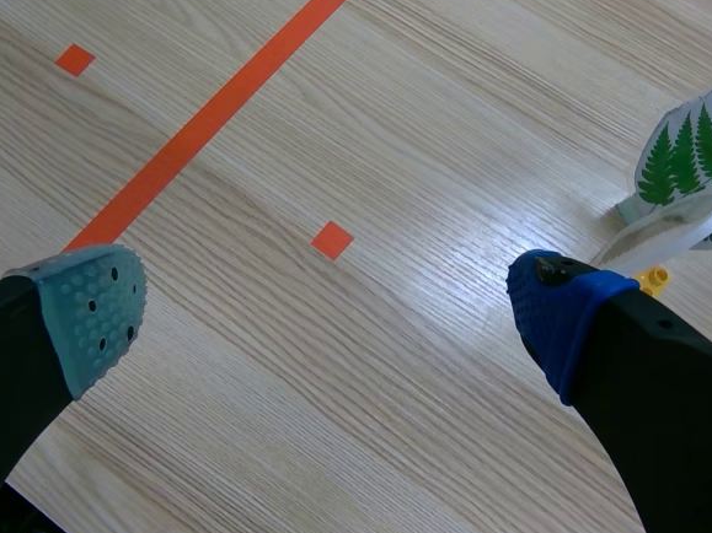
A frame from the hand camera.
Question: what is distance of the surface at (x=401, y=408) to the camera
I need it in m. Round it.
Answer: 0.28 m

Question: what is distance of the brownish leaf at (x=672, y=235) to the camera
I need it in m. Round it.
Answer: 0.21 m

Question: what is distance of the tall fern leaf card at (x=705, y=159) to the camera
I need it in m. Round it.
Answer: 0.25 m

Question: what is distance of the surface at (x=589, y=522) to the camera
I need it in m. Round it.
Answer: 0.26 m

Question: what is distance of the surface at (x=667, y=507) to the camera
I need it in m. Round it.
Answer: 0.07 m

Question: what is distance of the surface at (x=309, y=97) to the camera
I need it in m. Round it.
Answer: 0.33 m

